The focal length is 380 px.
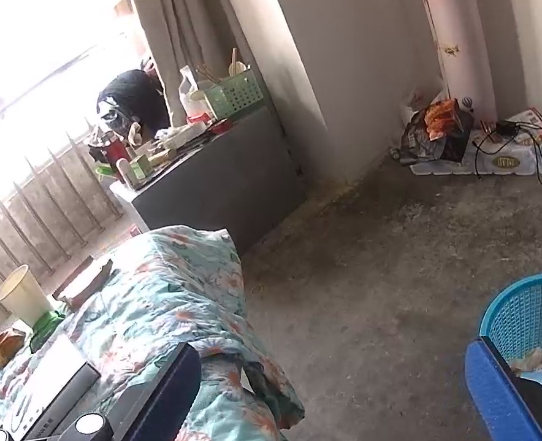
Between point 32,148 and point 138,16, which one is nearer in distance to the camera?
point 138,16

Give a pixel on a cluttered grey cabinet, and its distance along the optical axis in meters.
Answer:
[223,173], 1.243 meters

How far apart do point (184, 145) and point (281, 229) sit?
0.463 metres

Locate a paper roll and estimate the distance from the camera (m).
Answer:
[451,26], 1.035 m

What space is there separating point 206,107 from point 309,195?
1.745ft

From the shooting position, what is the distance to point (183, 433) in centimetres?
25.7

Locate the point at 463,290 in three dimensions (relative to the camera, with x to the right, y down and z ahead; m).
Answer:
(0.460, 0.166, 0.812)

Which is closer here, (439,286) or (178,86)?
(439,286)

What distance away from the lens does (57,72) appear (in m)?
1.952

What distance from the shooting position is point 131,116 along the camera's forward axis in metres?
1.481

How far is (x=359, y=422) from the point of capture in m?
0.674

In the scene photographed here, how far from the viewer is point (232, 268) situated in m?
0.683

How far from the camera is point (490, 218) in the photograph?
95.6 centimetres

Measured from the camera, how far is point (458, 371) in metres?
0.658

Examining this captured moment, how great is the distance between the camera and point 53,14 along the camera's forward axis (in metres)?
1.858

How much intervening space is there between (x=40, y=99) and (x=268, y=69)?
1.550 meters

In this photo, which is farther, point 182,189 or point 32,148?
point 32,148

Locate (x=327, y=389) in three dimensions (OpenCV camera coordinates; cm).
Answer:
(11.7, 37.6, 77.6)

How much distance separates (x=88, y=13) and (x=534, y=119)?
8.254ft
